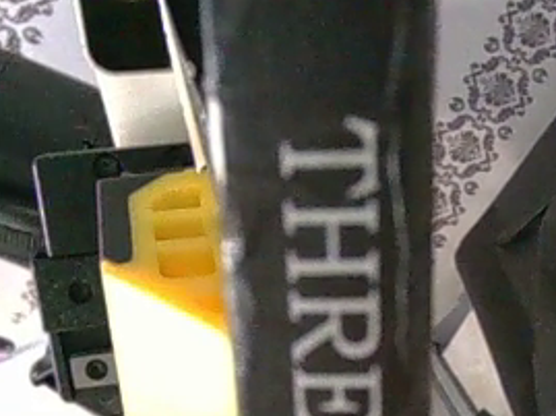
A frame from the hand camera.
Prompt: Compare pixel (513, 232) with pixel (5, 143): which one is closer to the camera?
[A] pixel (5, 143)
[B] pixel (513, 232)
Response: A

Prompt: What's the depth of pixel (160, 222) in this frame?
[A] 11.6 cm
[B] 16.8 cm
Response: B

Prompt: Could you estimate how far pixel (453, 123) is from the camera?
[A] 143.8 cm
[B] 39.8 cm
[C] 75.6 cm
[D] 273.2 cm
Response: C

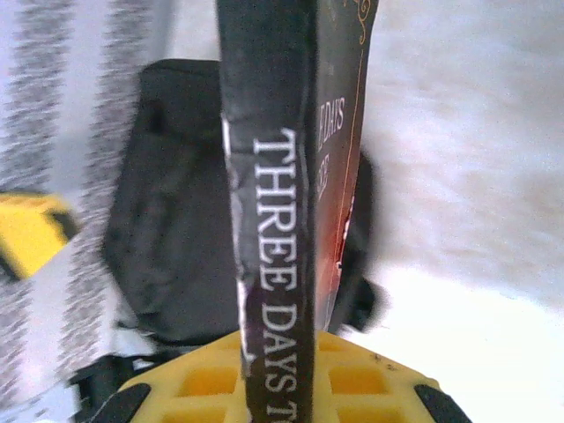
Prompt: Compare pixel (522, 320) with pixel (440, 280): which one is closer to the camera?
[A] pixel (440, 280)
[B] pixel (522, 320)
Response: B

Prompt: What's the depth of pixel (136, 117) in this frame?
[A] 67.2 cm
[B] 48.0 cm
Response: B

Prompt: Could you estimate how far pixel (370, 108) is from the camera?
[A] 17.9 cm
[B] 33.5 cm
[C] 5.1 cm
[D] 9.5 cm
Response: B

